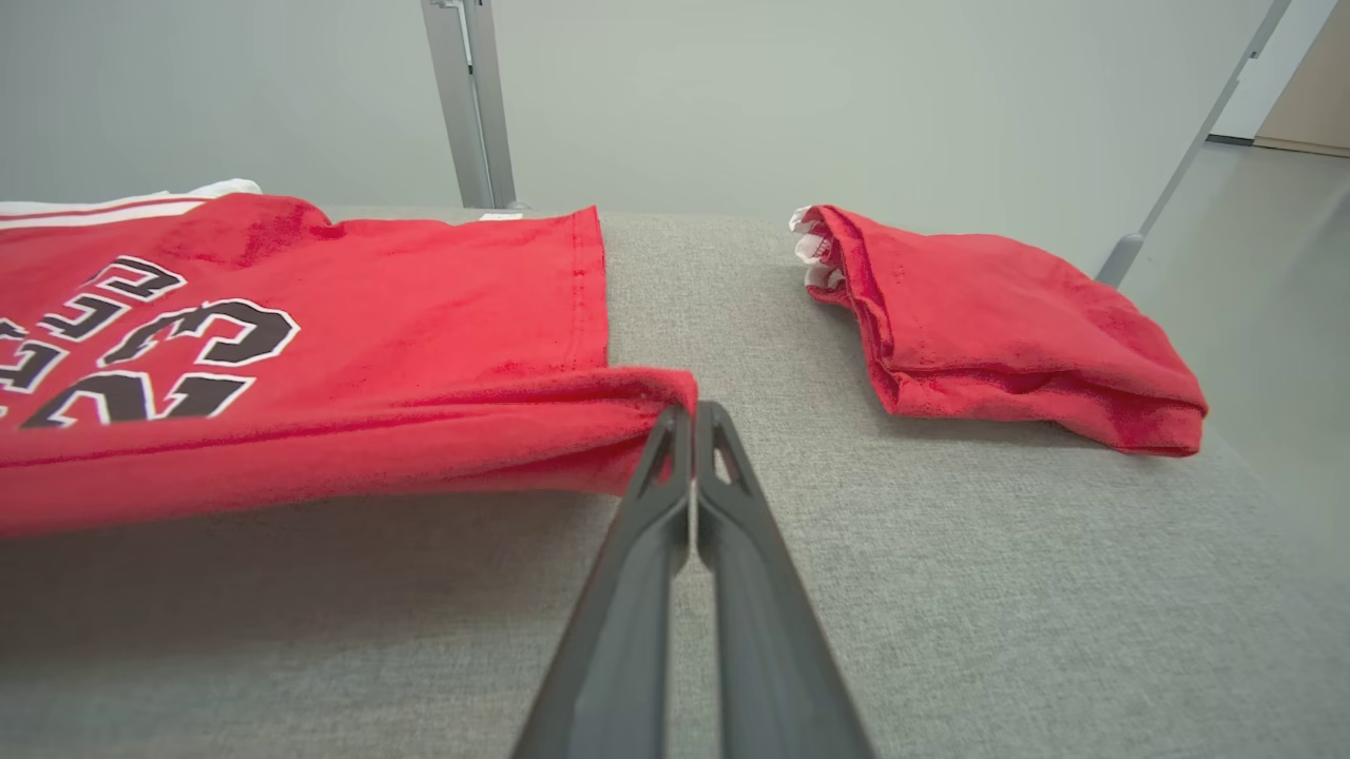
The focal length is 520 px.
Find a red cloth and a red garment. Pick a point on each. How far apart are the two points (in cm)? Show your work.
Red cloth: at (1005, 341), depth ≈ 21.5 cm
Red garment: at (265, 354), depth ≈ 21.7 cm
Offset in the image plane ≈ 31.2 cm
Depth offset = 21.7 − 21.5 = 0.2 cm
Distance = √(offset in the image plane² + depth offset²) = √(31.2² + 0.2²) = 31.2 cm
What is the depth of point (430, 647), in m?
0.147
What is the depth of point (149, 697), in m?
0.131
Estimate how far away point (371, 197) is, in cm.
67.5
